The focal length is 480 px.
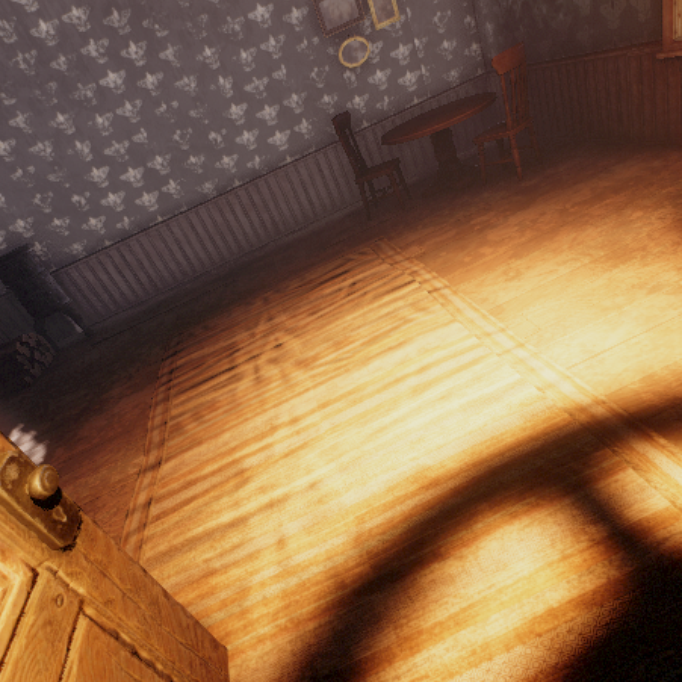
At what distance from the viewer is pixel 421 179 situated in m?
7.11

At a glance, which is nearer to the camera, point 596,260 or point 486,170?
point 596,260

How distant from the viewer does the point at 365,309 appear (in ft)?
13.2

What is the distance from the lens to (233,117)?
271 inches

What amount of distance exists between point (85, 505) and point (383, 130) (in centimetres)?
621

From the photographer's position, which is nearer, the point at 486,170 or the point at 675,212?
the point at 675,212

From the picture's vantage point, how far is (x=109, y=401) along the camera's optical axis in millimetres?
4635

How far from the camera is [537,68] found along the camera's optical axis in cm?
606

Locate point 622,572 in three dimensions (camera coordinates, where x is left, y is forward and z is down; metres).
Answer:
(-0.94, 1.50, 0.77)

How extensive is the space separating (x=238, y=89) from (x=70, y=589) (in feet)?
22.2

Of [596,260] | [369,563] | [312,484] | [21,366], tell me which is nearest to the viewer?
[369,563]

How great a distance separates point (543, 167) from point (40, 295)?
6.38m

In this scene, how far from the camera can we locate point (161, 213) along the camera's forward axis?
7128 mm

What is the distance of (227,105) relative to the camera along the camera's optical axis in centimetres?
680

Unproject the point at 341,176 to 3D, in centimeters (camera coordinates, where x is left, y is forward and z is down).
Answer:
(-3, 739, -238)

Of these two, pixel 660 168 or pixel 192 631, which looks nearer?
pixel 192 631

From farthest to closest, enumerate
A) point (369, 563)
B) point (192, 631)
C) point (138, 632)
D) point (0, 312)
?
point (0, 312), point (369, 563), point (192, 631), point (138, 632)

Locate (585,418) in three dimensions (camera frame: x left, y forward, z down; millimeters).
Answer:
(-1124, 2131, 357)

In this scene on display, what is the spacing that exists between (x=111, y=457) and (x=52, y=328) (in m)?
4.56

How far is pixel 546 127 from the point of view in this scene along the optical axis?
20.8ft

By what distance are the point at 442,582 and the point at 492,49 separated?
24.0 feet

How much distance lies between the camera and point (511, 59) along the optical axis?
16.2 ft

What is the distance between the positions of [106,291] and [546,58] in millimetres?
6516
